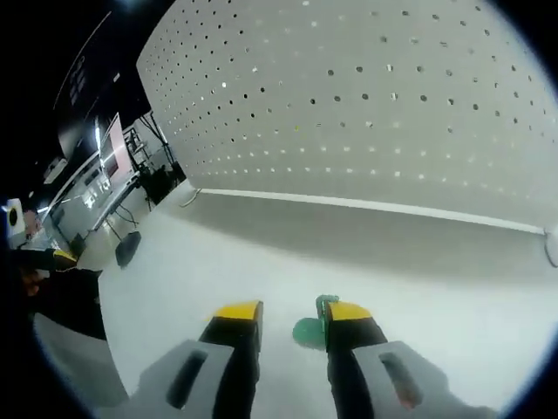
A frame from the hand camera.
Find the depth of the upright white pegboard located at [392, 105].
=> approximately 11.6 cm
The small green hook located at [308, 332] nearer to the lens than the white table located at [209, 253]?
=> yep
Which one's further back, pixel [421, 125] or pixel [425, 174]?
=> pixel [425, 174]
